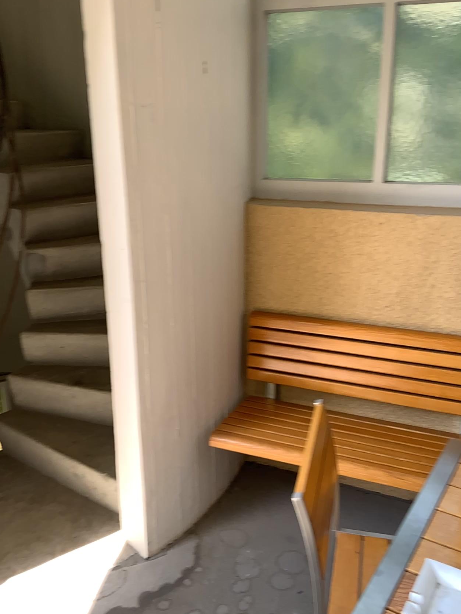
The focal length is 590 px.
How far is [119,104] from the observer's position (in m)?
1.74

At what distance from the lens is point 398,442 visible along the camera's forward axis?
2.20m

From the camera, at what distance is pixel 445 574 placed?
114 centimetres

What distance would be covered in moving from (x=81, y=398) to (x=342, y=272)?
1.37m

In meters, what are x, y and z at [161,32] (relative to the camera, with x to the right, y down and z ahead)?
(-0.21, -0.84, 1.79)

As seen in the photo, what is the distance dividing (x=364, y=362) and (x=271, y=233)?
0.66m

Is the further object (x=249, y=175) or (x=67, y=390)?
(x=67, y=390)

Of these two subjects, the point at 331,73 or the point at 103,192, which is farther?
the point at 331,73

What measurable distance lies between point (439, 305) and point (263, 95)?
111 cm

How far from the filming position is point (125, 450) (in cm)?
217

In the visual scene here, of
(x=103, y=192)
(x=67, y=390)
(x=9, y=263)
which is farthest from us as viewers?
(x=9, y=263)

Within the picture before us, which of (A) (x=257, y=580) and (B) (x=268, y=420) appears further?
(B) (x=268, y=420)

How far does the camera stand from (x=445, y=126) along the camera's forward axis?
225 cm

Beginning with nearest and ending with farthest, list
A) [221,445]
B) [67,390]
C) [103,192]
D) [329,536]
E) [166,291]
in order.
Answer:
1. [329,536]
2. [103,192]
3. [166,291]
4. [221,445]
5. [67,390]

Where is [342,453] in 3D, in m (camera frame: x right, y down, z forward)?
(0.41, 0.53, 2.13)

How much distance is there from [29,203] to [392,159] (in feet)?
6.84

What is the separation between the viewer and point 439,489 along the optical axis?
1.82m

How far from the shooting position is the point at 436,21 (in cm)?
216

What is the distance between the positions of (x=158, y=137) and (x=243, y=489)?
1.57 metres

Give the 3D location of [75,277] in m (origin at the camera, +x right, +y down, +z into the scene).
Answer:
(-0.84, -0.16, 3.19)

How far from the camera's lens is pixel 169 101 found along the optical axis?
1872mm

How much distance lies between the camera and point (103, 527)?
2.37 metres

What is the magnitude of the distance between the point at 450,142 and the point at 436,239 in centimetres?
39
